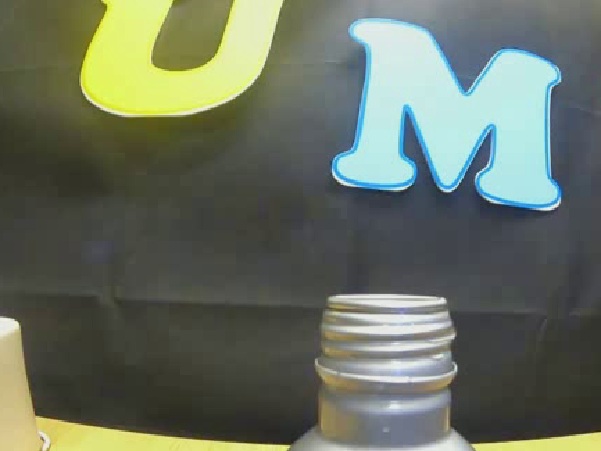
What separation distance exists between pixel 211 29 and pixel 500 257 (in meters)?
0.538

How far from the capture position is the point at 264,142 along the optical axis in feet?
1.839

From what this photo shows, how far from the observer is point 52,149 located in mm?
547

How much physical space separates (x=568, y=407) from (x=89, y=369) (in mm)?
687

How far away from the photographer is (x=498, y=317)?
54.8 cm

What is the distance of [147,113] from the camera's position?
0.552 metres

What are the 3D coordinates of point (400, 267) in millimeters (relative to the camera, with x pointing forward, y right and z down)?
(549, 122, 57)

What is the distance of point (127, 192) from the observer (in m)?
0.547

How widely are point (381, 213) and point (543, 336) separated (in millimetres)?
302

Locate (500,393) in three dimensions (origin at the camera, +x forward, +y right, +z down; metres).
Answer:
(0.536, 0.270, 0.257)

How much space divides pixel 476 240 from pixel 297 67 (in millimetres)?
353

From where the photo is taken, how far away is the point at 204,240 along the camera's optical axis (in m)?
0.545

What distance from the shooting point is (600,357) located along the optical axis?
552 millimetres

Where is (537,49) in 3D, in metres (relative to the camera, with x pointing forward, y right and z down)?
(0.620, 0.356, -0.351)

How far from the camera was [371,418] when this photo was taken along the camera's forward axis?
0.082m

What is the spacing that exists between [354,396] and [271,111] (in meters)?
0.526

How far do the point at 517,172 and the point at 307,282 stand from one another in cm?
33.0

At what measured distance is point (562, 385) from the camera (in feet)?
1.781
